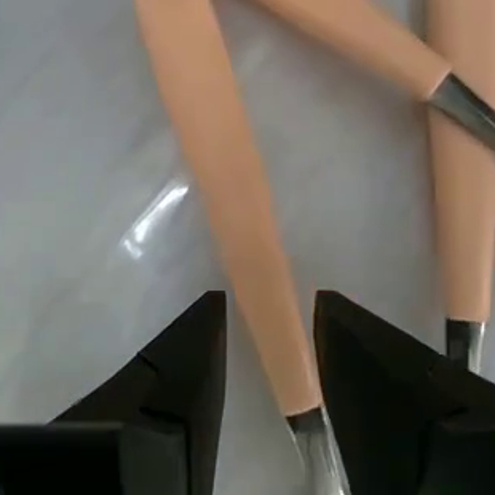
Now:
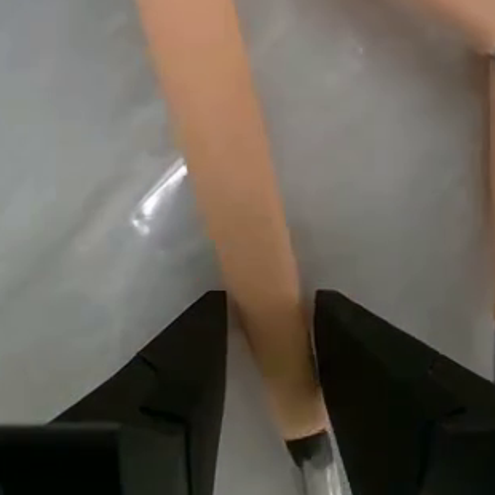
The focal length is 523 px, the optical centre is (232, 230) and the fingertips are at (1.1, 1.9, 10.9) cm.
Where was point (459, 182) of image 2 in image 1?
[410, 204]
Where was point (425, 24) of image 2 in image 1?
[374, 78]
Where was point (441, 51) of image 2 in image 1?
[389, 99]
